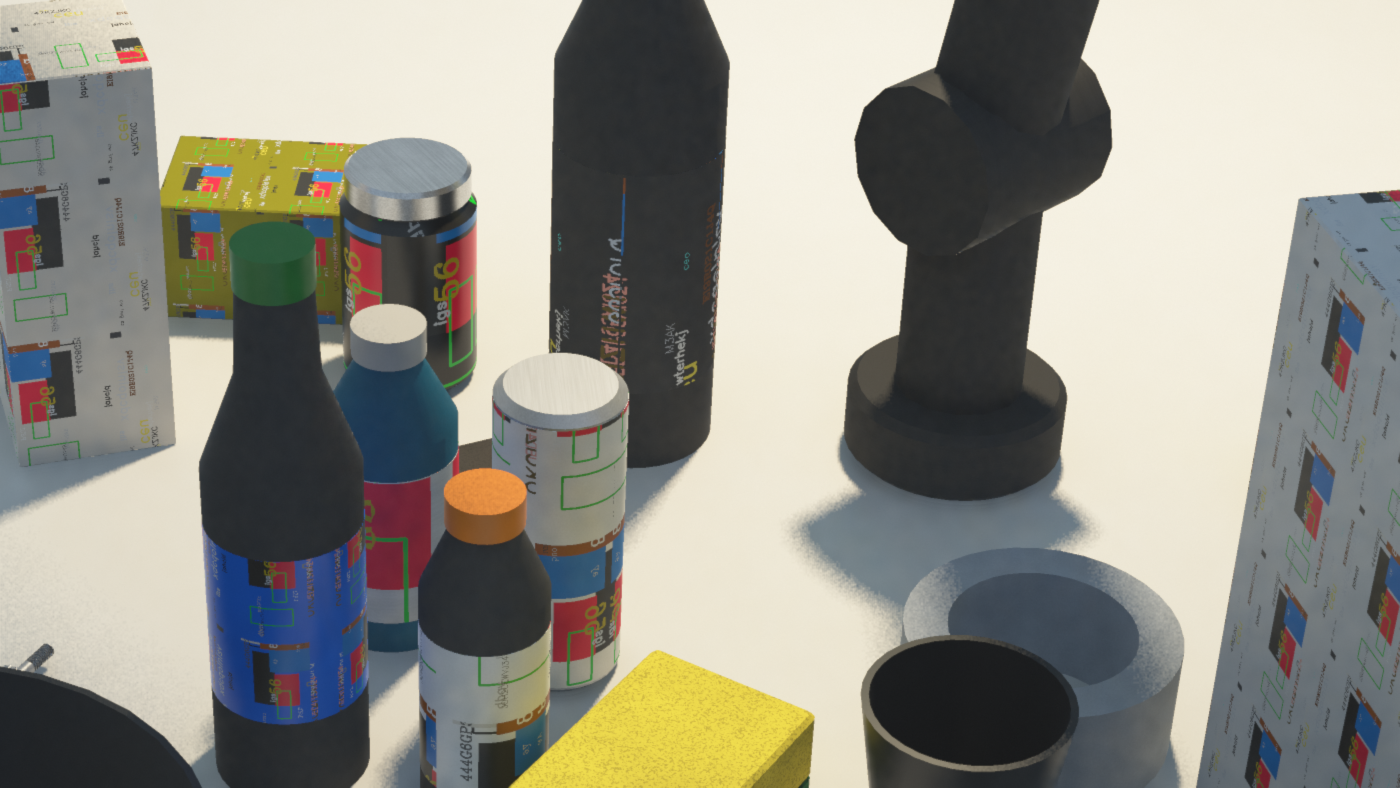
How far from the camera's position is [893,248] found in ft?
4.929

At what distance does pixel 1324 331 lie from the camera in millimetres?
918

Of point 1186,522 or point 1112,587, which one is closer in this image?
point 1112,587

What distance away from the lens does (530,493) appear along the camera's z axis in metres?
1.125

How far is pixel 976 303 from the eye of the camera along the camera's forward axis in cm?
127.4

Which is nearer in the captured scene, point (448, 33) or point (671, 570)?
point (671, 570)

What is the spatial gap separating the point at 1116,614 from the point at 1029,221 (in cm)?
18.9

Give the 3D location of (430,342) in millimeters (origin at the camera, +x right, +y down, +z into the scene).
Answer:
(-124, -24, 1340)

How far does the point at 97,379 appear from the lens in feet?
4.226

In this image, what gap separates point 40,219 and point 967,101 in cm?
39.7

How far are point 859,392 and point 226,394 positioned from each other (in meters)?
0.366

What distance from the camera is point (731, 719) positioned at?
111.1 cm

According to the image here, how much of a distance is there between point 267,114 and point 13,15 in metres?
0.350

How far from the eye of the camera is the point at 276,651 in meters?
1.074

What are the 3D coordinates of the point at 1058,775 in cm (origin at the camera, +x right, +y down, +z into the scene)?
(13.0, 13.8, 105.0)

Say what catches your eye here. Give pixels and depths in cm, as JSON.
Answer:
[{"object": "bottle", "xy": [284, 537], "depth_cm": 104.7}]

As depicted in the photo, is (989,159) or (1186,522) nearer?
(989,159)

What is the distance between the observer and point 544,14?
5.654ft
